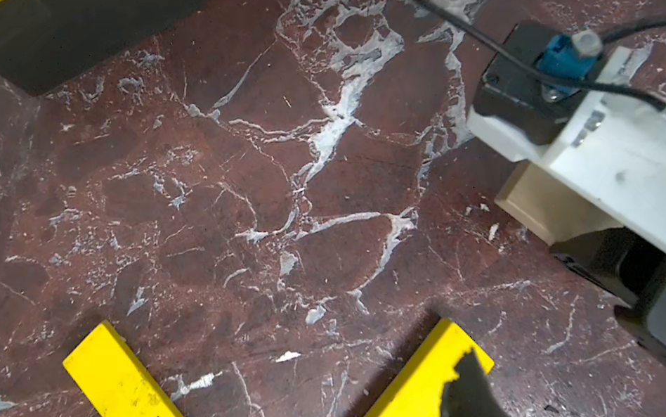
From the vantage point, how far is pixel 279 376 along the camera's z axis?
0.291m

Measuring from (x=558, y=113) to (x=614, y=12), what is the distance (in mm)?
214

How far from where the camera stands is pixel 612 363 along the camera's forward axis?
33.6 centimetres

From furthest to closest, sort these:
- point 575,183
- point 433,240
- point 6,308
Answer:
point 433,240 → point 6,308 → point 575,183

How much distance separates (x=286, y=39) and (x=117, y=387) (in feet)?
0.729

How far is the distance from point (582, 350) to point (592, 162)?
0.167m

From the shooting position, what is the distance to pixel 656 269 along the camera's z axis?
21.0cm

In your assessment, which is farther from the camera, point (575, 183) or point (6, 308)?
point (6, 308)

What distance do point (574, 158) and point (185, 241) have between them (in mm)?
196

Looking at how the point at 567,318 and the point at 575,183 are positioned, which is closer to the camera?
the point at 575,183

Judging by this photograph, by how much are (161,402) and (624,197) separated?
0.227 meters

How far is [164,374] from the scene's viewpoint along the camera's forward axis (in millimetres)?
274

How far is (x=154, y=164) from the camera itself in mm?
280

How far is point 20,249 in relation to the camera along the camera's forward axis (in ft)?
0.843

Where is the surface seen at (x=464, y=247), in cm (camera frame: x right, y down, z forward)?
(7.4, 1.9, 32.3)

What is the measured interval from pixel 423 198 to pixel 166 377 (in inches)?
7.25

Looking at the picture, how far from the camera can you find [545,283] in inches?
13.08

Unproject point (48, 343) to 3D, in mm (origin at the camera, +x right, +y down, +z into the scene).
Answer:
(-166, 76, 259)

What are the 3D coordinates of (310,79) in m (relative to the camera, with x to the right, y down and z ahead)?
(-0.015, -0.079, 0.308)

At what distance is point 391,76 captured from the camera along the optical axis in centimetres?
32.1

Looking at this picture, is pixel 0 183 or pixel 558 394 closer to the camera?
pixel 0 183

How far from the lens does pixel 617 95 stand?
19.6 cm

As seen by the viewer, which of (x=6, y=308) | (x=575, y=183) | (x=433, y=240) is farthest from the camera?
(x=433, y=240)
